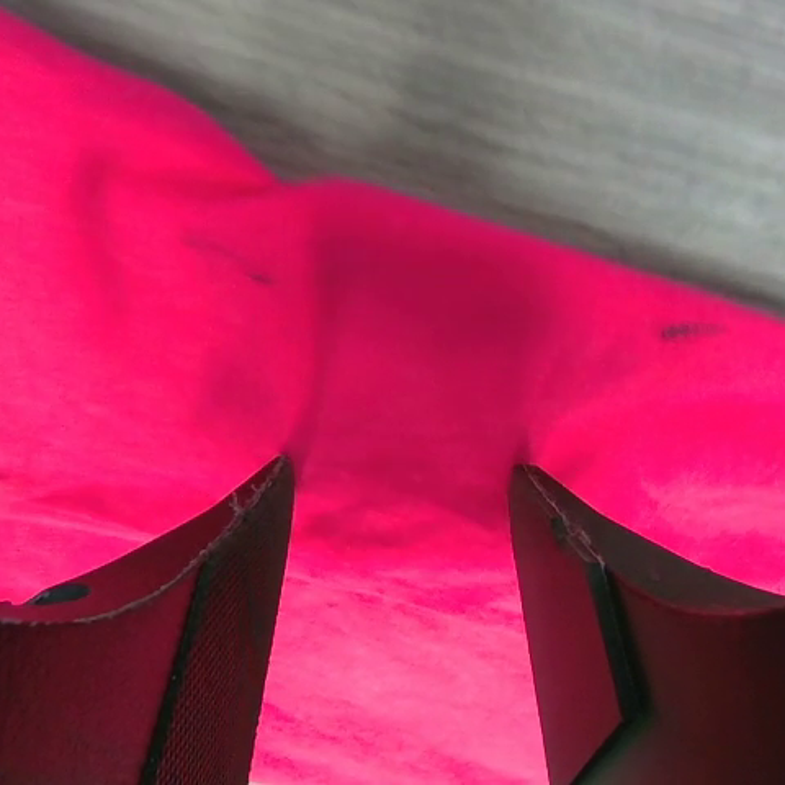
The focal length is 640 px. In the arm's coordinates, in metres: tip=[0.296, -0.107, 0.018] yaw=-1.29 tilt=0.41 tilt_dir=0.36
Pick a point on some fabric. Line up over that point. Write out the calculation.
Fabric: pixel (151, 318)
Where the gripper would land: (406, 468)
Gap right in the image ≈ -0.055 m
Gap up in the image ≈ 0.038 m
Image right, in the arm's axes = (cos(yaw), sin(yaw)) = (cos(-1.29), sin(-1.29)) = (0.277, -0.961)
Image up, in the arm's axes = (-sin(yaw), cos(yaw)) = (0.961, 0.277)
Move = gap right · image right + gap up · image up = -0.055 · (0.277, -0.961) + 0.038 · (0.961, 0.277) = (0.021, 0.063) m
Goal = tip + move = (0.296, -0.107) + (0.021, 0.063) = (0.317, -0.044) m
Distance to move = √(0.021² + 0.063²) = 0.066 m
Lined up to begin with (within 0.02 m)? 0.066 ≥ 0.02, so no
